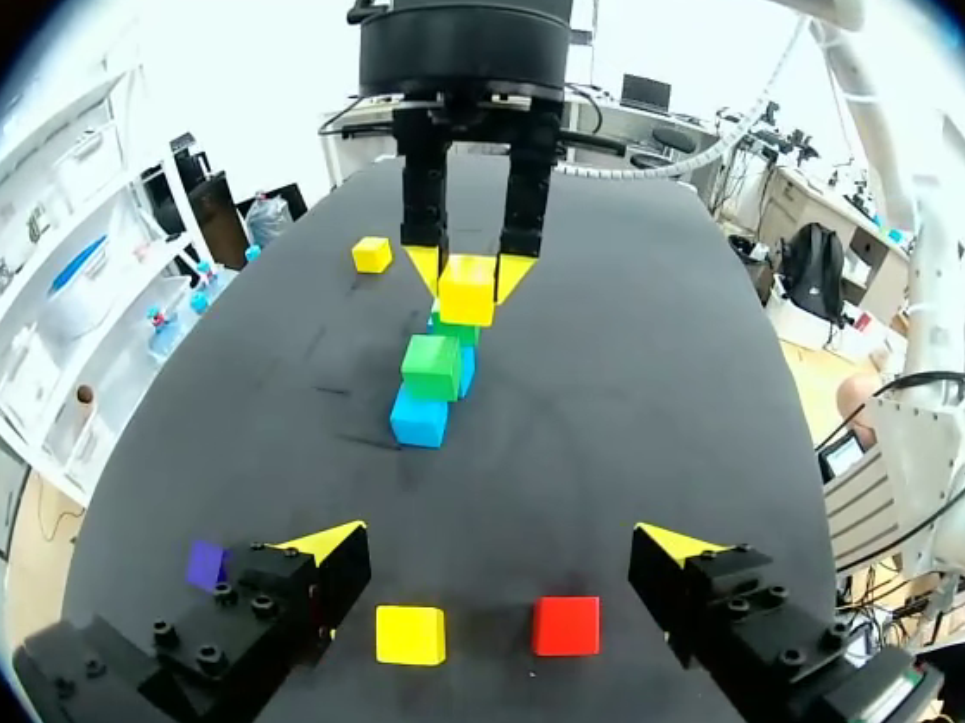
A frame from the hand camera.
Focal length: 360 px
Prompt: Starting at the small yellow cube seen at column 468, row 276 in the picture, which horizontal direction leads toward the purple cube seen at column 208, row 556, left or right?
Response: left

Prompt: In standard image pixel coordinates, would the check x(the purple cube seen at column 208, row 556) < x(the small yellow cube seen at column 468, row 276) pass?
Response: yes

